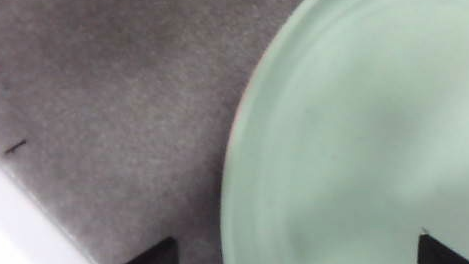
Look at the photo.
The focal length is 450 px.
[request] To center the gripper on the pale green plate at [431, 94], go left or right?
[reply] right
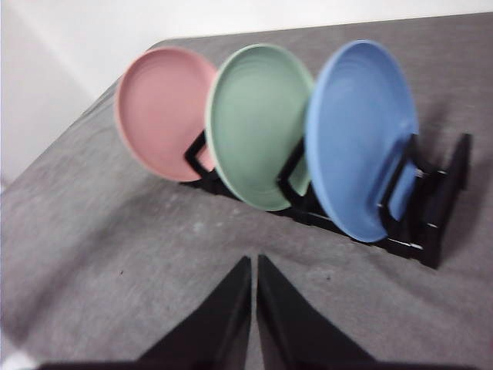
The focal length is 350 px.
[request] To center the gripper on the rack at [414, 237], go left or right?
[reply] right
